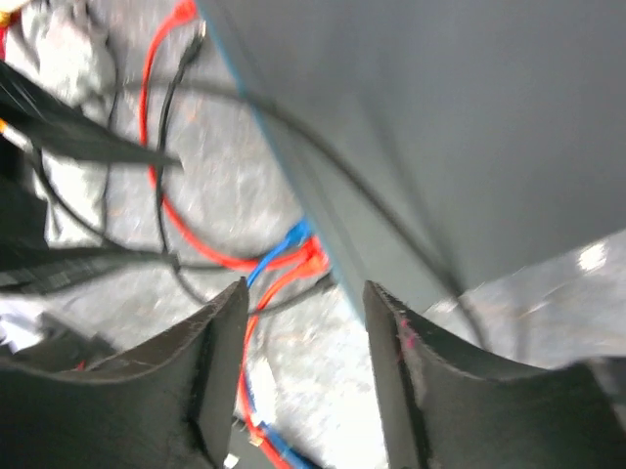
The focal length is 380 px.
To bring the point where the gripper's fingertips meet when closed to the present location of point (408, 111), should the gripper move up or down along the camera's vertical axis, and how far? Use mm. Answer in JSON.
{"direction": "up", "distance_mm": 91}

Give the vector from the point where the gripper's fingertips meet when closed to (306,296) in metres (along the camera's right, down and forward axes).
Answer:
(-0.002, 0.027, 0.150)

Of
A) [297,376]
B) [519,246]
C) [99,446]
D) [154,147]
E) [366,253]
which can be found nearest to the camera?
[99,446]

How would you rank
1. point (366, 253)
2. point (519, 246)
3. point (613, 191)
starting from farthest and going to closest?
point (366, 253), point (519, 246), point (613, 191)

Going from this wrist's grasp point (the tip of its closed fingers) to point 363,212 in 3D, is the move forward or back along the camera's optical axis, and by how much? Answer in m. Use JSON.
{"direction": "forward", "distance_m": 0.091}

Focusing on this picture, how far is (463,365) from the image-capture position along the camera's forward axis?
6.9cm

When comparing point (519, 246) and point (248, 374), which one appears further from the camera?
point (248, 374)

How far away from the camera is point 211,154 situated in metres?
0.363

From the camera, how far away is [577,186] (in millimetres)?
179

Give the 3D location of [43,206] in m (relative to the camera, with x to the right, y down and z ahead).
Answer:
(-0.161, -0.017, 0.228)

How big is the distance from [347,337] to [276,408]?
120 mm

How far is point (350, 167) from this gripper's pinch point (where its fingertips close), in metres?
0.114

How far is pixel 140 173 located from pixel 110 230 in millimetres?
101

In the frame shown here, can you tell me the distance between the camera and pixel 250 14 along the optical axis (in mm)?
265

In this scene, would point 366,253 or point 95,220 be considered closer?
point 366,253

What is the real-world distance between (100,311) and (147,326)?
0.105 meters

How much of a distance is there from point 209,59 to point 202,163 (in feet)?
0.312

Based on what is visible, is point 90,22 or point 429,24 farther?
point 90,22

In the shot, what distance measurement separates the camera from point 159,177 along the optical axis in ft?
1.319

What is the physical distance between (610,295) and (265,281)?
0.251m

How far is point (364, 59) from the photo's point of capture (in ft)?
0.739

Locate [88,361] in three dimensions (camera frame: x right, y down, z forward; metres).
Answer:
(-0.308, 0.174, 0.524)

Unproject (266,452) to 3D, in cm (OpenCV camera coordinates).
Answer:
(-4.4, 21.7, 37.9)

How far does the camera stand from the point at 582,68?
6.76 inches

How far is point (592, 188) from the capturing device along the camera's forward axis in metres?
0.176

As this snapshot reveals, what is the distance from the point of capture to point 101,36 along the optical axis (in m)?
0.411

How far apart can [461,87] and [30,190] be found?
0.250 metres
